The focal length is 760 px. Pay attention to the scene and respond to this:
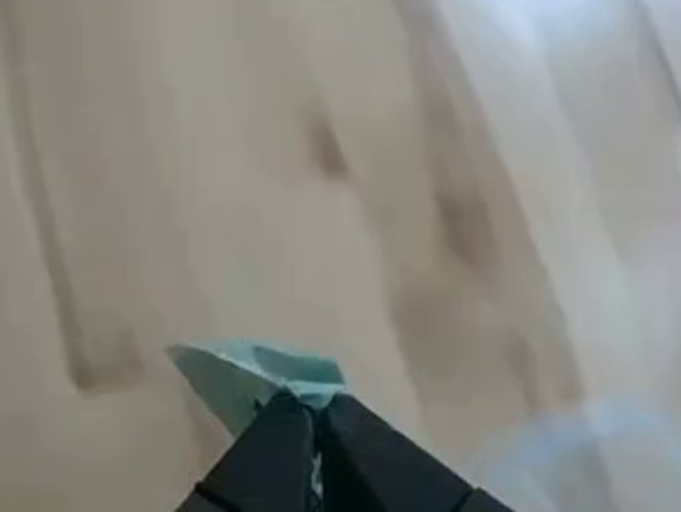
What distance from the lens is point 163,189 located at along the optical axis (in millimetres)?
195

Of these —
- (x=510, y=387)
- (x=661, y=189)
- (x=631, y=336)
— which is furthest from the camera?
(x=661, y=189)

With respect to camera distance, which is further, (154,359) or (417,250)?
(417,250)

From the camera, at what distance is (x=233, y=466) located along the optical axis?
8.1cm

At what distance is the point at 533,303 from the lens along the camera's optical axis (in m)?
0.235

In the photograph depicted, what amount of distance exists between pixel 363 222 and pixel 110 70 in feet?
0.263

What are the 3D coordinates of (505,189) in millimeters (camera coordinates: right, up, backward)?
(50, 20, -244)

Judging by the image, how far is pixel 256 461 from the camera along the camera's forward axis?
3.23 inches

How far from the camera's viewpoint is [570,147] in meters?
0.261

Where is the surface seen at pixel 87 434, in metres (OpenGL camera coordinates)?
(-0.058, -0.041, -0.168)

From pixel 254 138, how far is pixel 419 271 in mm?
60

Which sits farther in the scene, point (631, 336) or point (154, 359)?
point (631, 336)

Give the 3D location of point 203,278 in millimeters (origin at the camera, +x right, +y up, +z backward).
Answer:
(-35, -6, -192)

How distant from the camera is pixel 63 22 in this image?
0.197 metres

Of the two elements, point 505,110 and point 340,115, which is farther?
point 505,110

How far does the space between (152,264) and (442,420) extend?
8.9 centimetres

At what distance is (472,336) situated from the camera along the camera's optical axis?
222 millimetres

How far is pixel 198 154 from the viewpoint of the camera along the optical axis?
0.665 feet

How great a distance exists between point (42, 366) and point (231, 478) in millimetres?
108

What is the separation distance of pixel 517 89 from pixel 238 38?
9.5 cm

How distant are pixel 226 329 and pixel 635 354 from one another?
0.133 m

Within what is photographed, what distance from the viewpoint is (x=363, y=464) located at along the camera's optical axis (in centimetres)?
8.5

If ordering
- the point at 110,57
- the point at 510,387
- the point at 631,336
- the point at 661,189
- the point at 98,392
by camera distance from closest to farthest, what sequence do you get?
1. the point at 98,392
2. the point at 110,57
3. the point at 510,387
4. the point at 631,336
5. the point at 661,189
